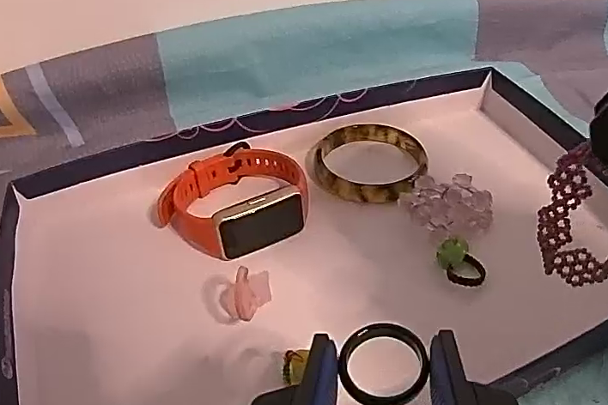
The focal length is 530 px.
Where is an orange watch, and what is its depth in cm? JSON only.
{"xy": [253, 224], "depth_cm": 23.0}
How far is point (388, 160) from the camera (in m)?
0.30
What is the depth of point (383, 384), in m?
0.13
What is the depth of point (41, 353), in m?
0.19
